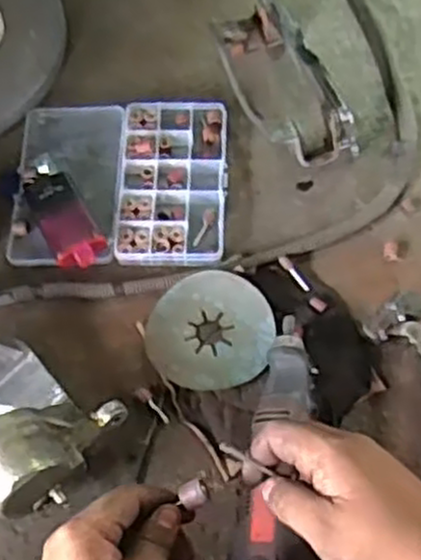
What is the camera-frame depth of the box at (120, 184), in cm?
71.7
